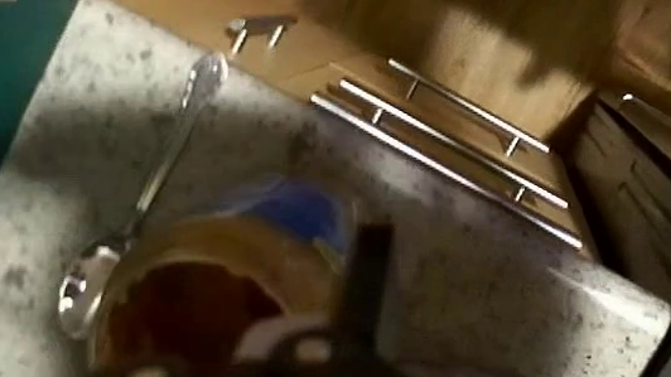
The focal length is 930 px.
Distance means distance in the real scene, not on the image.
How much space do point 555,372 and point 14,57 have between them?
0.339 meters

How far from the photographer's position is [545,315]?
0.526 metres

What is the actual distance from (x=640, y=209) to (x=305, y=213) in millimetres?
379

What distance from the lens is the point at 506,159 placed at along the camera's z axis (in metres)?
0.777

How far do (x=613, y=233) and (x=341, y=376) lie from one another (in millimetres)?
692

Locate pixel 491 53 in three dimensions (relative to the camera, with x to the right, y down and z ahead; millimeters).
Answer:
(223, -193, 1300)

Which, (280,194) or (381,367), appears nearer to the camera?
(381,367)

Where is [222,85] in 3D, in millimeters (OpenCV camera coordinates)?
(-62, -58, 529)

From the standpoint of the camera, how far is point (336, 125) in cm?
52.9

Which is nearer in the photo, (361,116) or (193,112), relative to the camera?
(193,112)

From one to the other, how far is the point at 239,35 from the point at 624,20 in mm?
703

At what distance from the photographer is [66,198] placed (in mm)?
554

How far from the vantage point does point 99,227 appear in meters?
0.555

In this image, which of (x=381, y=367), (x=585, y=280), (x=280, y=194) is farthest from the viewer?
(x=585, y=280)

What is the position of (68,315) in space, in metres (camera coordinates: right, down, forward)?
(-0.142, 0.068, 0.530)

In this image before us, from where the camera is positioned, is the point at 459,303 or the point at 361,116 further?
the point at 361,116

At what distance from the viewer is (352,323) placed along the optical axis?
5.00 inches

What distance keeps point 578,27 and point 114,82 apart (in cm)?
88.9

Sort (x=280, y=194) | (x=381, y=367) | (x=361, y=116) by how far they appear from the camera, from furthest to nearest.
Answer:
(x=361, y=116), (x=280, y=194), (x=381, y=367)

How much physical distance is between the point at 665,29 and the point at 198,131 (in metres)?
0.919

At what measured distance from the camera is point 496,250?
20.62 inches

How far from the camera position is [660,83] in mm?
1266

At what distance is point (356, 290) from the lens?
0.133m
